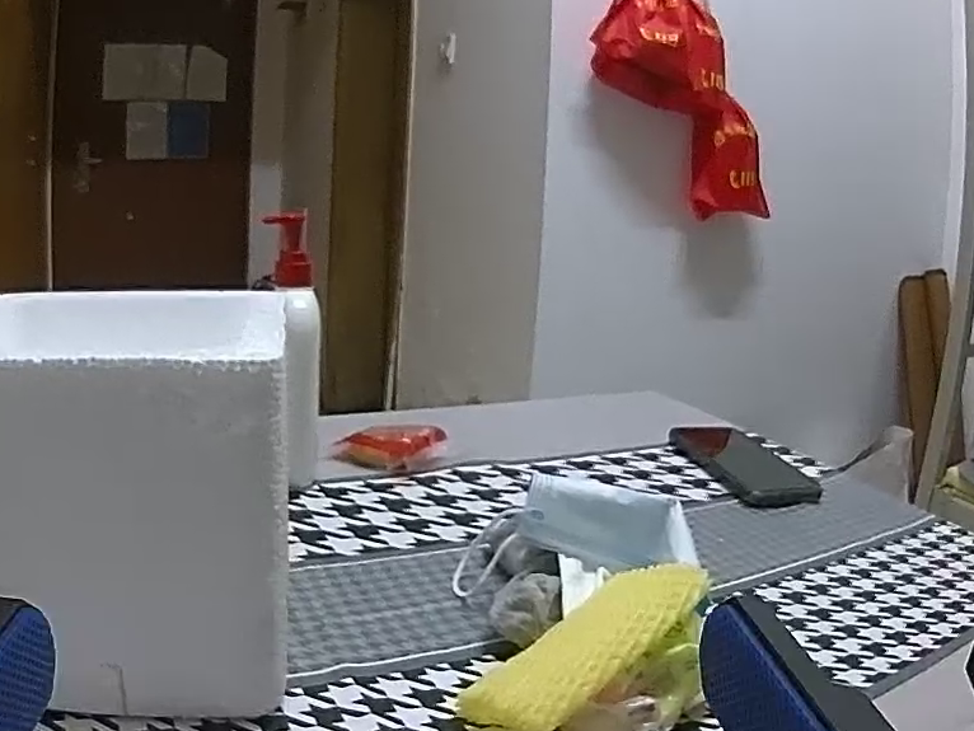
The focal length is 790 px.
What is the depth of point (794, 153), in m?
1.776
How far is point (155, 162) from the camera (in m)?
3.810
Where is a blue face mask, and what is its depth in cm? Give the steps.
Pixel: (619, 530)
Opposite edges: (601, 566), (619, 488)
Size in pixels = √((619 − 601)² + (566 − 488)²) = 80 px
Actual size ≈ 4.5 cm
Depth = focal length × actual size / size in pixels = 790 × 4.5 / 80 = 44.4 cm
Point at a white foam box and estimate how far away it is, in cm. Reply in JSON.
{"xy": [83, 455], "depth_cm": 28.6}
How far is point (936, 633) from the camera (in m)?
0.359
